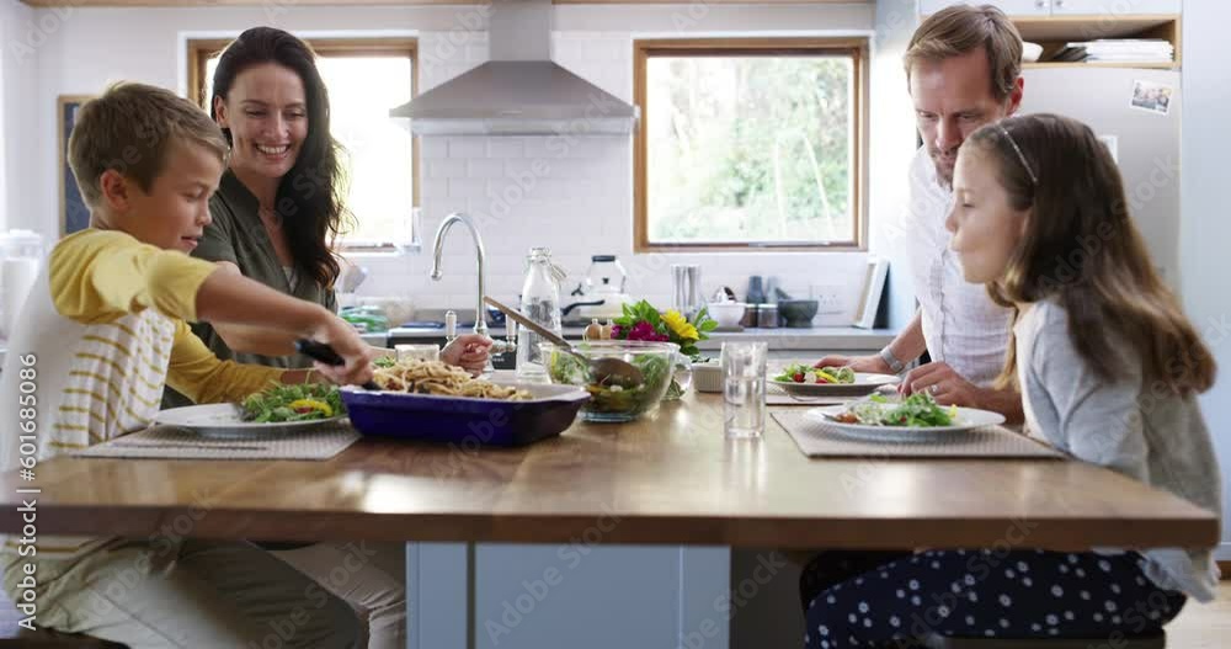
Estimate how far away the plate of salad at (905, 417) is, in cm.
161.6
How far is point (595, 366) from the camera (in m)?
1.812
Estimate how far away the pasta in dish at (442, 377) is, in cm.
163.5
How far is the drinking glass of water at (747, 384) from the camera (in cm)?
163.5
